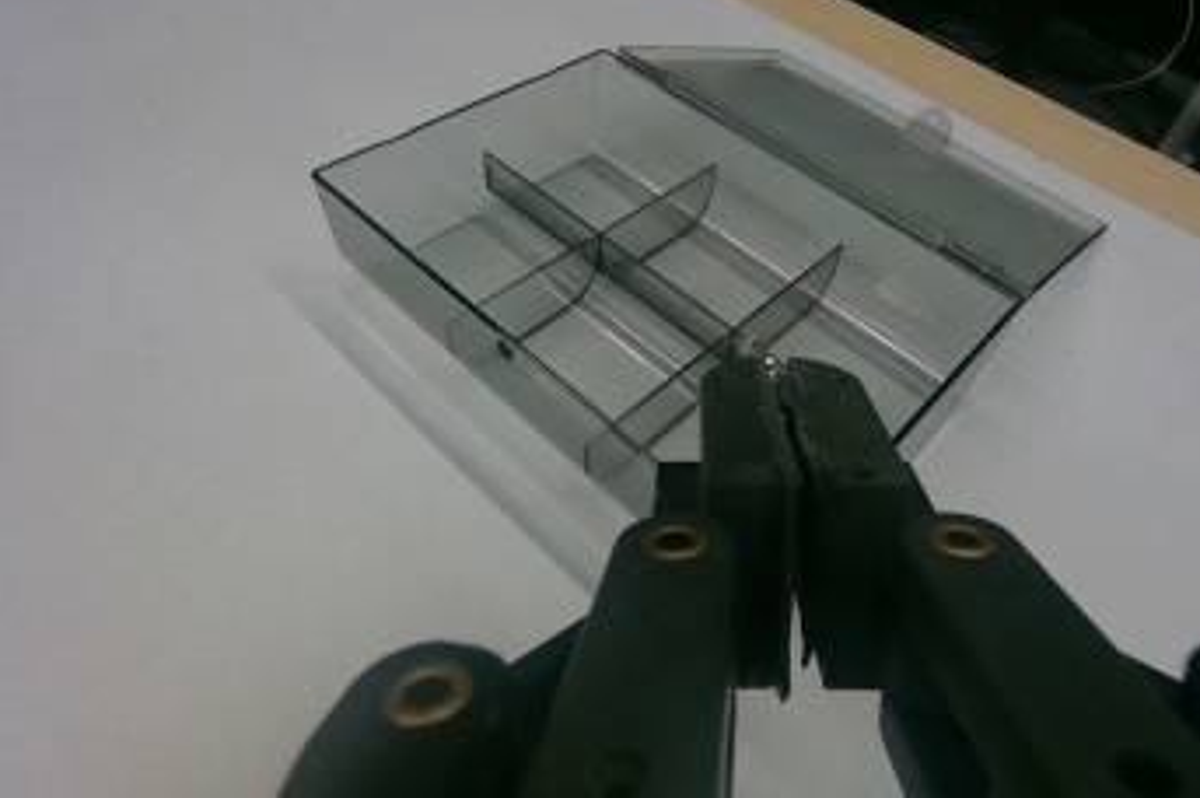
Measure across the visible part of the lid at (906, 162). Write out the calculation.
True span ≈ 20.1 cm
Edges: (714, 49), (1067, 256)
Span in the image = √((1067 - 714)² + (256 - 49)²) = 409 px
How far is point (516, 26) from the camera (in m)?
0.38
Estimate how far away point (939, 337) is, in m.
0.27
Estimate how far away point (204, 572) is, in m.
0.19
